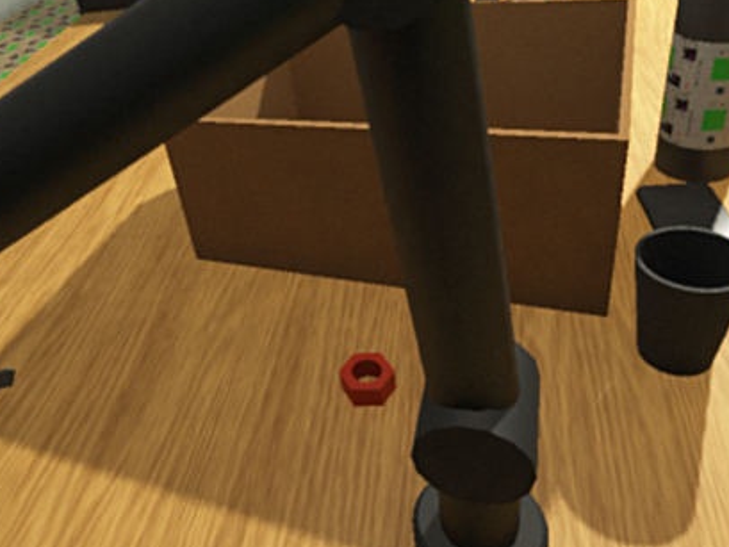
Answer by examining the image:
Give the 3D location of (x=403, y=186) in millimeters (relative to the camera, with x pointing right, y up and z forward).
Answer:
(15, 36, 290)

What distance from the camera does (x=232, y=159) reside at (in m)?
0.646

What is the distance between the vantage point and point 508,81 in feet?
2.734

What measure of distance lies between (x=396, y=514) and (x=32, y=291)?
460mm

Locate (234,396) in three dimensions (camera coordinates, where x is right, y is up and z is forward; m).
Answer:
(-0.110, -0.102, 0.596)

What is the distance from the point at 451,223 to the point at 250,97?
1.853 ft

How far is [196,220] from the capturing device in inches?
27.98

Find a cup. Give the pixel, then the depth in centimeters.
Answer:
(687, 314), 53.5 centimeters

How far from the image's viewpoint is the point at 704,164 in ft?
2.497

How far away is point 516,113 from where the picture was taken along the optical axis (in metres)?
0.857

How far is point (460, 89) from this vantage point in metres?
0.266

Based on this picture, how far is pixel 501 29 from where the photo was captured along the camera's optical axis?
0.796 metres

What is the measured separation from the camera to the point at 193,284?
2.350ft

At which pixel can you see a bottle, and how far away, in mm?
(719, 36), 678 mm

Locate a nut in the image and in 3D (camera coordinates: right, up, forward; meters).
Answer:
[368, 369], at (0.001, -0.078, 0.598)

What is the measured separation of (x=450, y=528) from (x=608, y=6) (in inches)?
22.17
